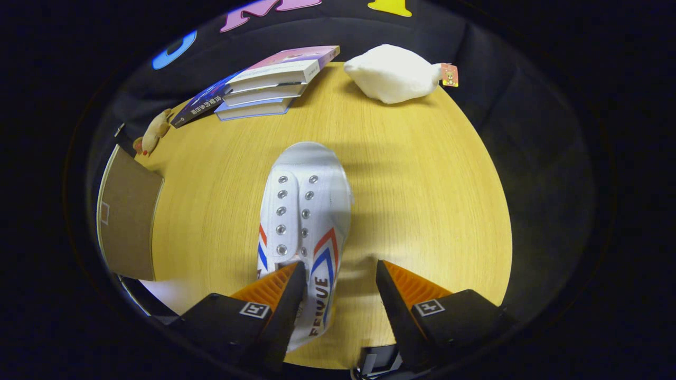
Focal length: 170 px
> Which of the surface at [457, 158] and the surface at [390, 310] is at the greater distance from the camera? Format: JSON
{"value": "surface at [457, 158]"}
> Checking: how far is the wooden table at [433, 201] from my camera right now? (in millimeters) Format: JSON
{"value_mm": 195}
> closer to camera: the surface at [400, 304] or the surface at [263, 282]? Format: JSON
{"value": "surface at [400, 304]"}
> the depth at the surface at [275, 226]? (in millimeters) Format: JSON
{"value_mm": 140}
> camera to the surface at [246, 151] longer than camera to the surface at [252, 309]? Format: JSON
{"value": true}
> Compute the norm of the vector from the surface at [457, 158] to the wooden table at [433, 201]. (in millimeters) Format: JSON
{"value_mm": 103}
